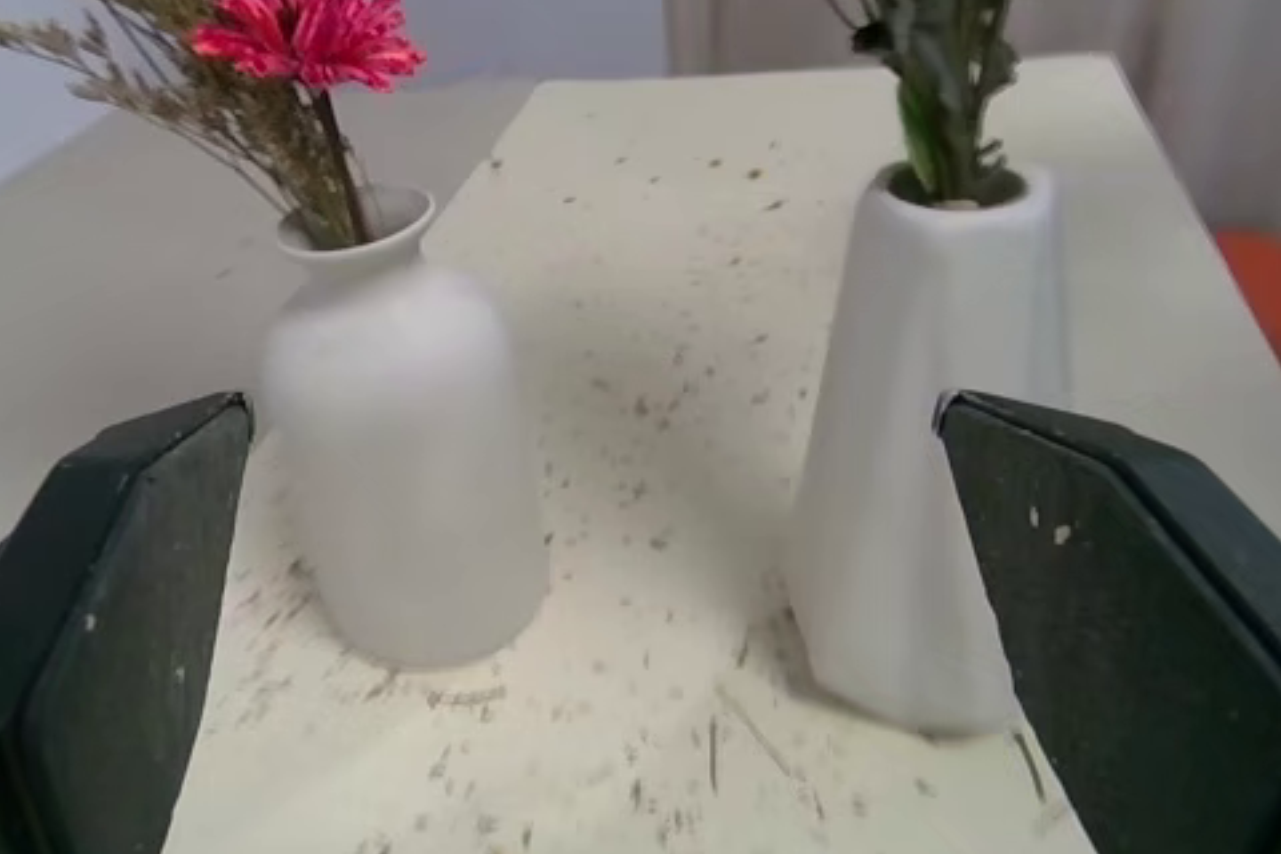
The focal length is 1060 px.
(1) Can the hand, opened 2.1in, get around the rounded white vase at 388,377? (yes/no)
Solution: No.
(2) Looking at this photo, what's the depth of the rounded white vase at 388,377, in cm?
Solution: Approximately 28.2cm.
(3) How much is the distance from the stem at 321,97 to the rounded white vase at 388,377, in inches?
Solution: The distance is about 2.9in.
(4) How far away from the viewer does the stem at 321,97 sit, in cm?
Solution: About 26.1cm.
